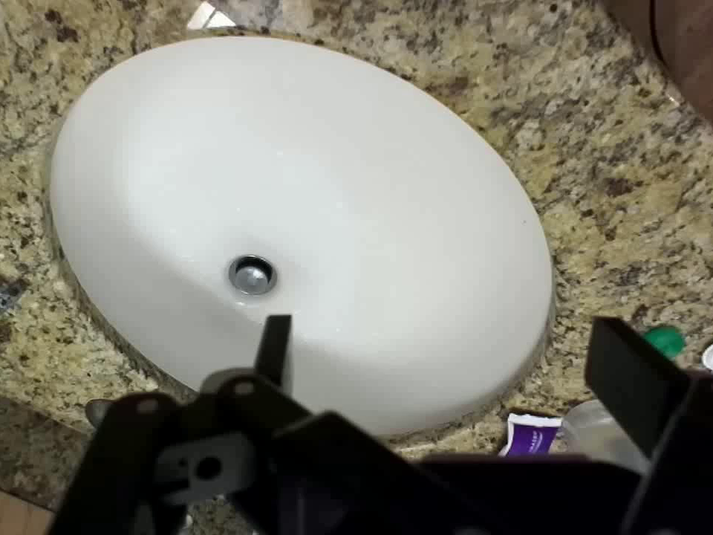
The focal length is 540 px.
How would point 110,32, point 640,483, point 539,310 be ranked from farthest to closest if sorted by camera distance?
point 539,310, point 110,32, point 640,483

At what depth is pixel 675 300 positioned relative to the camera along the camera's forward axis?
0.418 meters

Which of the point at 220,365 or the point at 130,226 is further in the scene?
the point at 220,365

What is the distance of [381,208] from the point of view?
0.428m

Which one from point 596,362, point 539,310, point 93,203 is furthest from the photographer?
point 539,310

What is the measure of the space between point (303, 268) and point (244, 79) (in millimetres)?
162

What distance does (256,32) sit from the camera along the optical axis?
330mm

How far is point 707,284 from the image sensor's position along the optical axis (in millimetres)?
409

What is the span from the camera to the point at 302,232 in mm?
442

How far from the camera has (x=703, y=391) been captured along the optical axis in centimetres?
11.8

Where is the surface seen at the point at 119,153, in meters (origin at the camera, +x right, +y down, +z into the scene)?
(-0.173, -0.083, 0.394)

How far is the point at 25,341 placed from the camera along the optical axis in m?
0.457

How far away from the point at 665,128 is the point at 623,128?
25 millimetres

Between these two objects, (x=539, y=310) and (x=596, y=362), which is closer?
(x=596, y=362)

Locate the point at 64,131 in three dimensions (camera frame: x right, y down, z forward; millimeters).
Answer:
(-203, -95, 375)

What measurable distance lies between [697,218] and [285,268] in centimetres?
30.4

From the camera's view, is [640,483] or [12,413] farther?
[12,413]

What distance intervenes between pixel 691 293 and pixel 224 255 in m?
0.364

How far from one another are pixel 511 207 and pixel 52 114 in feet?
1.047

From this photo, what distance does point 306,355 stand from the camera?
0.510m

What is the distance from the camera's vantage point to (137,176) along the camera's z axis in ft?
1.333

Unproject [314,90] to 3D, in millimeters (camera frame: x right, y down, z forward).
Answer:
(-28, -119, 365)

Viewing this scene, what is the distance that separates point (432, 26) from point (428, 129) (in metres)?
0.070
